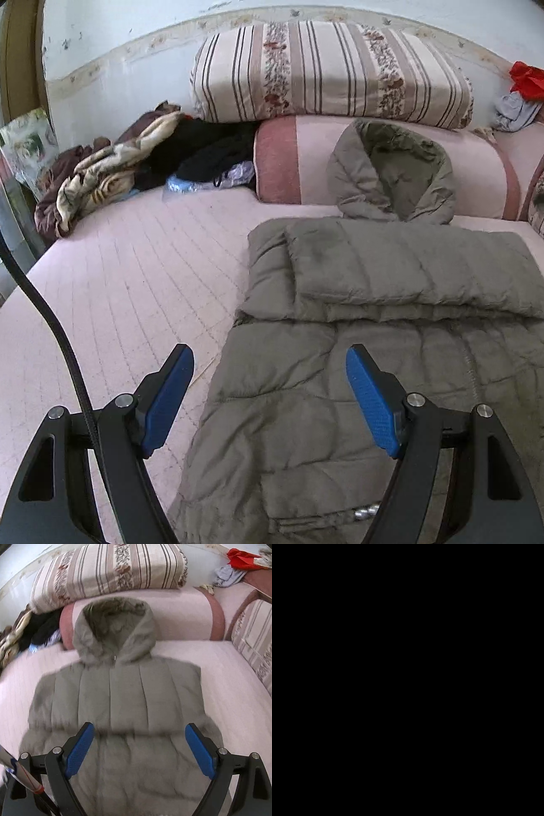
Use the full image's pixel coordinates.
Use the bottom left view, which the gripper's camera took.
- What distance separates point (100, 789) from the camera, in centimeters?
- The camera is 17.2 cm from point (100, 789).
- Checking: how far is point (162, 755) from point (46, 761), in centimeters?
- Estimated: 21.7 cm.
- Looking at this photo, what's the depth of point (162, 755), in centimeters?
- Around 21.4 cm.
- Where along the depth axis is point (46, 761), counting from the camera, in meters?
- Close to 0.051 m.
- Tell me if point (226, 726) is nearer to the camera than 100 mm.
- no
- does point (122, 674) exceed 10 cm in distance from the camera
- yes
